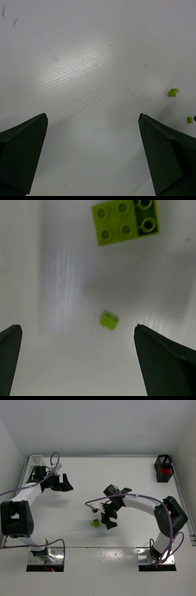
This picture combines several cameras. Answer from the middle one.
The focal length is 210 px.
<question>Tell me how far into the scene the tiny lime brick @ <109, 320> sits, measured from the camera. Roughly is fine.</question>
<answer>0.19 m</answer>
